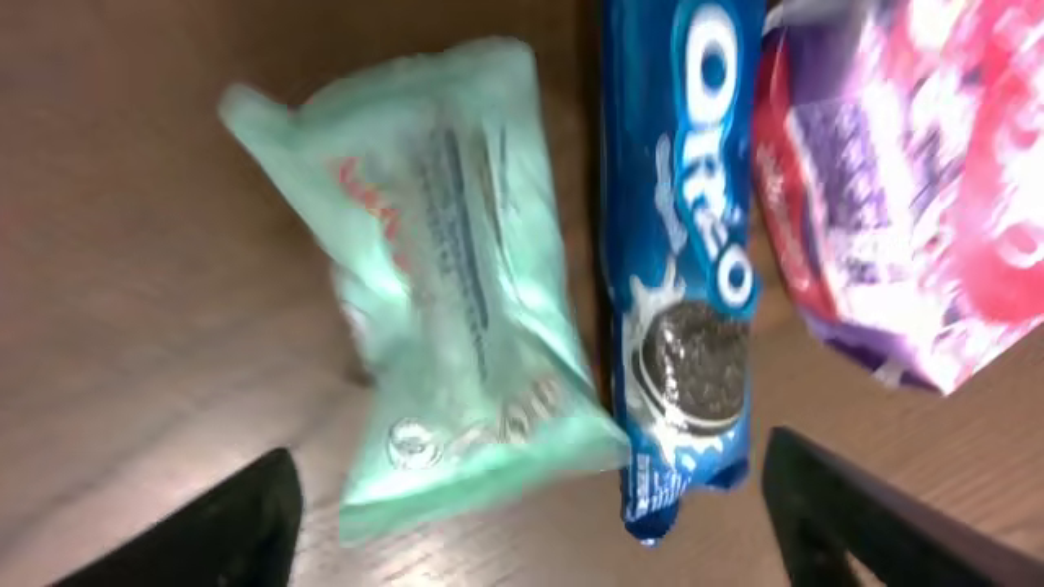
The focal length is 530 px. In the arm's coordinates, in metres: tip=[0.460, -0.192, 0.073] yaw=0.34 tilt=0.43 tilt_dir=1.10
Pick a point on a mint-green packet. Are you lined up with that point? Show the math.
Mint-green packet: pixel (441, 294)
Going straight down, the gripper lands at: (462, 401)
Error right in the picture ≈ -0.005 m
Error up in the picture ≈ 0.028 m
Picture right, in the arm's axes = (cos(yaw), sin(yaw)) = (cos(0.34), sin(0.34)) = (0.943, 0.333)
Picture up, in the arm's axes = (-sin(yaw), cos(yaw)) = (-0.333, 0.943)
Move = error right × picture right + error up × picture up = -0.005 × (0.943, 0.333) + 0.028 × (-0.333, 0.943) = (-0.014, 0.025) m
Goal = tip + move = (0.460, -0.192) + (-0.014, 0.025) = (0.446, -0.167) m
Distance to move = √((-0.014)² + 0.025²) = 0.029 m
Lined up (within 0.02 m)? 0.029 ≥ 0.02, so no
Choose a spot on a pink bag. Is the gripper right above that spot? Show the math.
Pink bag: pixel (915, 180)
Going straight down, the gripper lands at: (462, 401)
Error right in the picture ≈ 0.120 m
Error up in the picture ≈ 0.058 m
Picture right, in the arm's axes = (cos(yaw), sin(yaw)) = (cos(0.34), sin(0.34)) = (0.943, 0.333)
Picture up, in the arm's axes = (-sin(yaw), cos(yaw)) = (-0.333, 0.943)
Move = error right × picture right + error up × picture up = 0.120 × (0.943, 0.333) + 0.058 × (-0.333, 0.943) = (0.094, 0.095) m
Goal = tip + move = (0.460, -0.192) + (0.094, 0.095) = (0.554, -0.097) m
Distance to move = √(0.094² + 0.095²) = 0.134 m
Lined up (within 0.02 m)? 0.134 ≥ 0.02, so no
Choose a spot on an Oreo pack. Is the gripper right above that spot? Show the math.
Oreo pack: pixel (685, 245)
Going straight down, the gripper lands at: (462, 401)
Error right in the picture ≈ 0.063 m
Error up in the picture ≈ 0.040 m
Picture right, in the arm's axes = (cos(yaw), sin(yaw)) = (cos(0.34), sin(0.34)) = (0.943, 0.333)
Picture up, in the arm's axes = (-sin(yaw), cos(yaw)) = (-0.333, 0.943)
Move = error right × picture right + error up × picture up = 0.063 × (0.943, 0.333) + 0.040 × (-0.333, 0.943) = (0.046, 0.059) m
Goal = tip + move = (0.460, -0.192) + (0.046, 0.059) = (0.506, -0.133) m
Distance to move = √(0.046² + 0.059²) = 0.075 m
Lined up (within 0.02 m)? 0.075 ≥ 0.02, so no
